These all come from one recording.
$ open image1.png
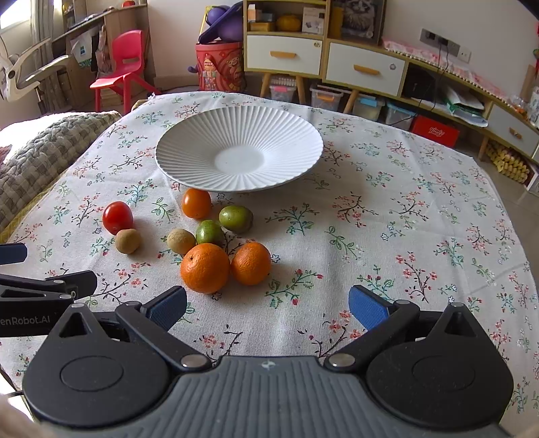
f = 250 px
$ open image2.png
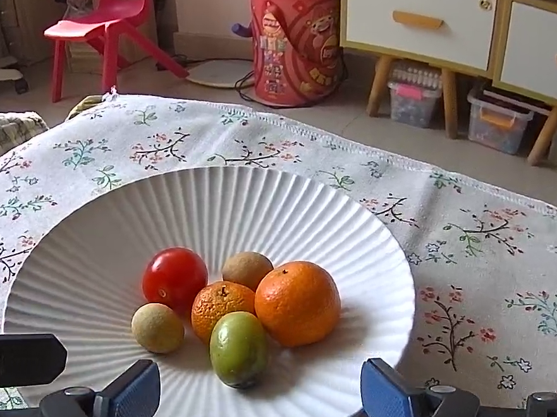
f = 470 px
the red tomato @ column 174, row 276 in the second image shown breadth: 32 millimeters
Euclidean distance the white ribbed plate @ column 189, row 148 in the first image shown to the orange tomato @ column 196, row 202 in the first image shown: 107 millimeters
